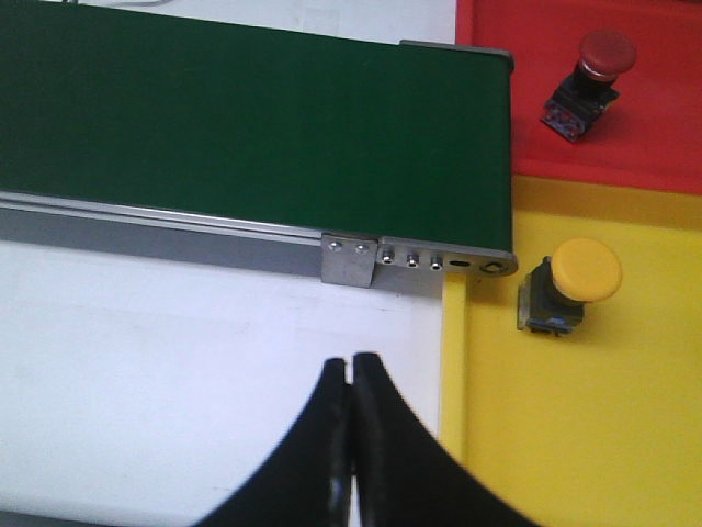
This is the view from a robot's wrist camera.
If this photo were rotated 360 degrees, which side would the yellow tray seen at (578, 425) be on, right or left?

right

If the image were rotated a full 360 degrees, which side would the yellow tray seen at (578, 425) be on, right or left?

right

